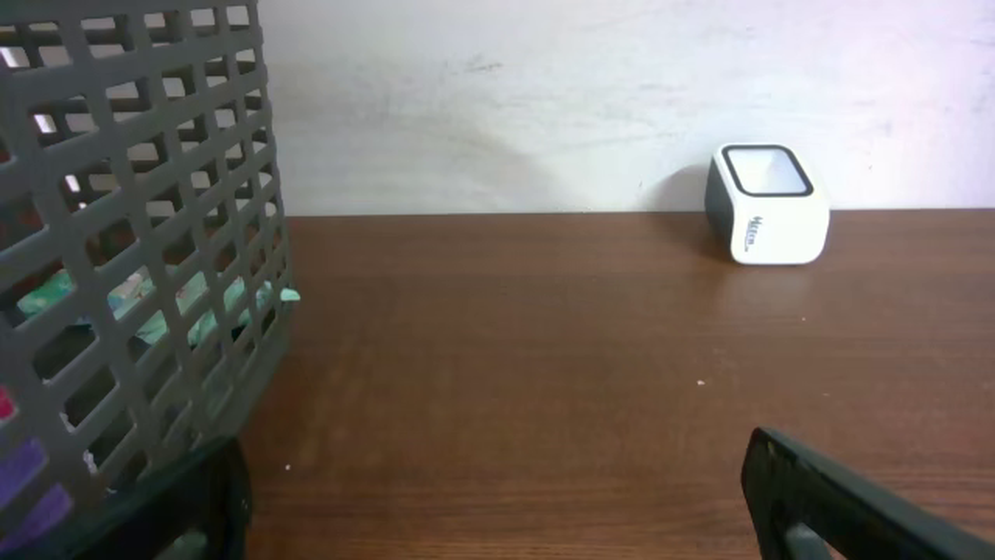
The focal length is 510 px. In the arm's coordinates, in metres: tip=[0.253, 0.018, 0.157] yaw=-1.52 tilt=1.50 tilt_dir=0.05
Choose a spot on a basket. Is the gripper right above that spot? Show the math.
Basket: pixel (156, 234)
Going straight down, the gripper lands: below the image
Error right in the image ≈ -0.149 m
Error up in the image ≈ 0.133 m
Image right, in the arm's axes = (cos(yaw), sin(yaw)) = (cos(-1.52), sin(-1.52)) = (0.051, -0.999)
Image up, in the arm's axes = (-sin(yaw), cos(yaw)) = (0.999, 0.051)
Move = error right × image right + error up × image up = -0.149 × (0.051, -0.999) + 0.133 × (0.999, 0.051) = (0.125, 0.156) m
New position = tip + move = (0.253, 0.018) + (0.125, 0.156) = (0.378, 0.174) m
Distance to move = √(0.125² + 0.156²) = 0.200 m
Lined up (within 0.02 m)? 0.200 ≥ 0.02, so no
